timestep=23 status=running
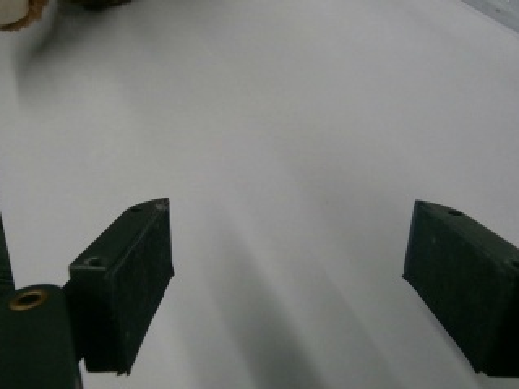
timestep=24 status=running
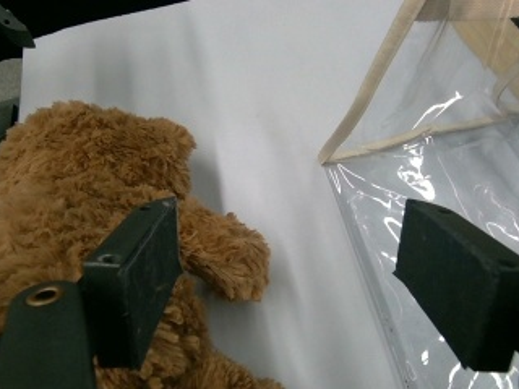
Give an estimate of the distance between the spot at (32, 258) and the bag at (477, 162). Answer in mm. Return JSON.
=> {"estimate_mm": 342}
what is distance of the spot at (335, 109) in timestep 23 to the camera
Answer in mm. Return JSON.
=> {"estimate_mm": 181}
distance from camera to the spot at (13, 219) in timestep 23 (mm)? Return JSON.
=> {"estimate_mm": 177}
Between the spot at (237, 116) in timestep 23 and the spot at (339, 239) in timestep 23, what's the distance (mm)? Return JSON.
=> {"estimate_mm": 88}
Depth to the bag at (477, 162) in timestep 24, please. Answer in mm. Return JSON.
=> {"estimate_mm": 317}
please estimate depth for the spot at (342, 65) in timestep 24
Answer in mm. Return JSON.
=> {"estimate_mm": 393}
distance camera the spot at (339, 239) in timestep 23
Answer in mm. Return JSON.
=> {"estimate_mm": 145}
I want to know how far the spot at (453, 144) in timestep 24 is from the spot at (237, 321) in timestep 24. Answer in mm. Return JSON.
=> {"estimate_mm": 251}
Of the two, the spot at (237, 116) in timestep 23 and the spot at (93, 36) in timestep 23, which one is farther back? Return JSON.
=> {"estimate": "spot at (93, 36) in timestep 23"}
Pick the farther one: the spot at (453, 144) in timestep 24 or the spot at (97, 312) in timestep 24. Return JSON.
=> {"estimate": "spot at (453, 144) in timestep 24"}
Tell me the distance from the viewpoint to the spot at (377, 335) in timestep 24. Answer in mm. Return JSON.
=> {"estimate_mm": 253}
